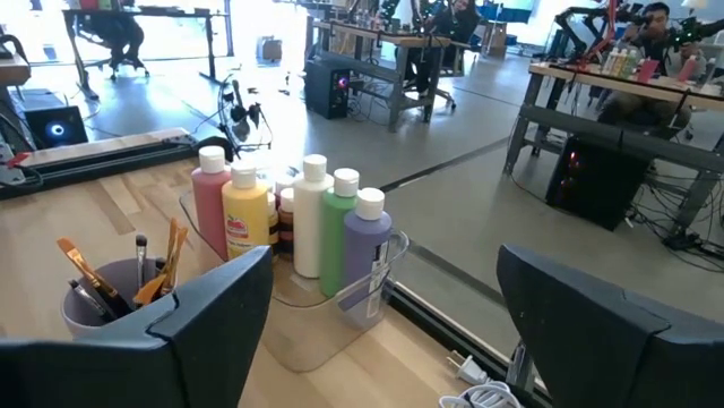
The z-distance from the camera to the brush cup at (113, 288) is 0.30 meters.
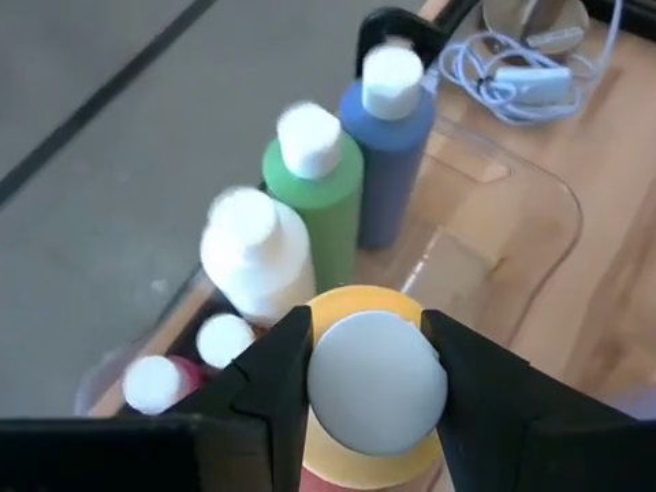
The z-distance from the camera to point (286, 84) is 1.52 meters.
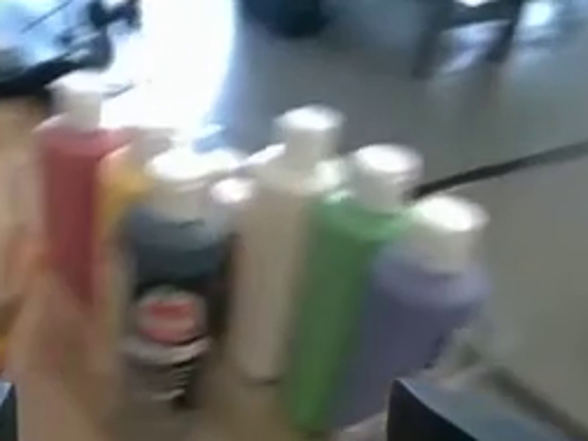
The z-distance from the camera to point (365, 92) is 3.22 meters.
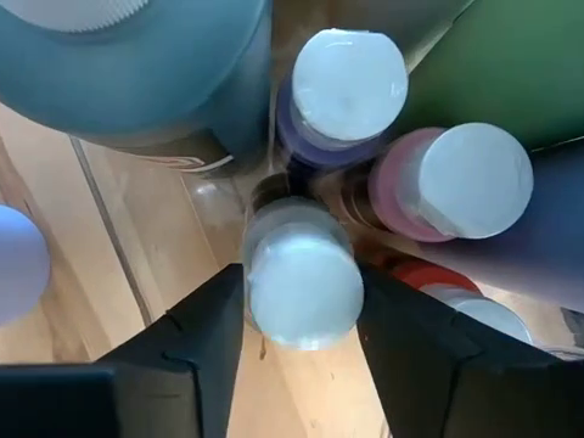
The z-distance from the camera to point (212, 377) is 0.07 meters.
